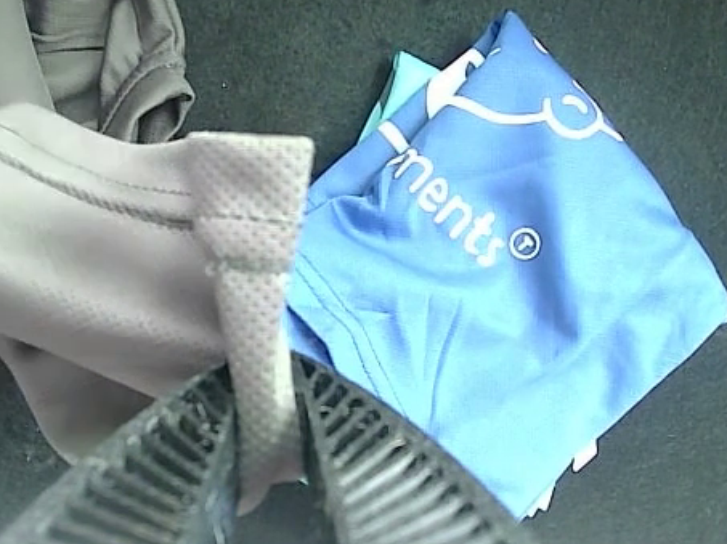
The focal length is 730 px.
**Question:** Could you estimate how far the folded blue shirt at (515, 275) is from the camera, in centimetres? Just the number.
**Answer:** 30.5

**Question:** Looking at this photo, would you say the surface at (365, 109) is nearer to the camera than the surface at (249, 350)? Return a boolean.
**Answer:** false

**Question:** Camera-to-surface at (395, 352) range, in centimetres? Just the number.
**Answer:** 28.0

**Question:** does the camera sit more than 10cm from the surface at (493, 443)
Return a boolean.
**Answer:** true

**Question:** If you measured straight from the folded blue shirt at (515, 275) to the surface at (18, 483) with a ruler, what would you get, in centimetres? Just the number.
**Answer:** 21.4

**Question:** how much further is the surface at (347, 185) than the surface at (241, 384) from the cam
I need it in centimetres. Just the number.
**Answer:** 17.8

